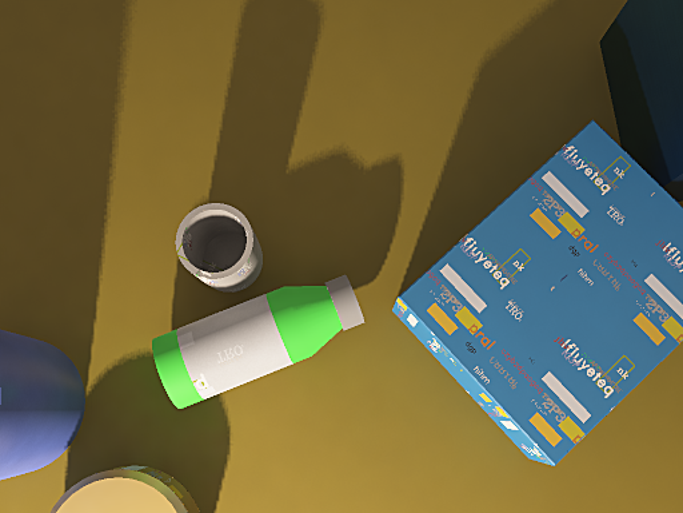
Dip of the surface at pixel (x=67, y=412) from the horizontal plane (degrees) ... 89°
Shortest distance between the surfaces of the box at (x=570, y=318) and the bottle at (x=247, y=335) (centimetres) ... 1.9 cm
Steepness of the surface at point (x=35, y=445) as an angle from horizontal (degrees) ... 89°
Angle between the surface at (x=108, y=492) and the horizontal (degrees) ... 0°
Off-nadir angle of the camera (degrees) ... 11°
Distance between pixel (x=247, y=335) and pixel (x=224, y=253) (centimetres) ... 7.1 cm
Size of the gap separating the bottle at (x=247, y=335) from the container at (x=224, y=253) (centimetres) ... 1.1 cm
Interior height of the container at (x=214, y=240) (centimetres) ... 5.4 cm
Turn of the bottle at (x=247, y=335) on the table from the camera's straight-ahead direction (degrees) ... 72°
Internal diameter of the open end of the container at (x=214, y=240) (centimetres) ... 3.5 cm
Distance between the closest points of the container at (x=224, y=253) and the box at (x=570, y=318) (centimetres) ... 8.3 cm
